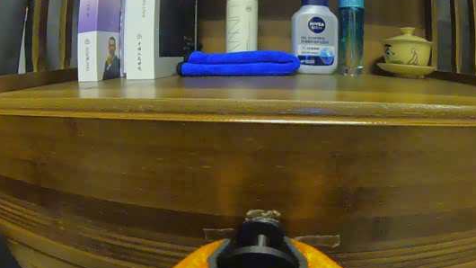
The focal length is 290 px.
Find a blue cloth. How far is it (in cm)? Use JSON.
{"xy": [262, 62], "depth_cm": 33.0}
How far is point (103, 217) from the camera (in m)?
0.16
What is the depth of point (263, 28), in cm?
47.1
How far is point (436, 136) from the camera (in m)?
0.14
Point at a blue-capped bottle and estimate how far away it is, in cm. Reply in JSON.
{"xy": [314, 28], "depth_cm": 35.9}
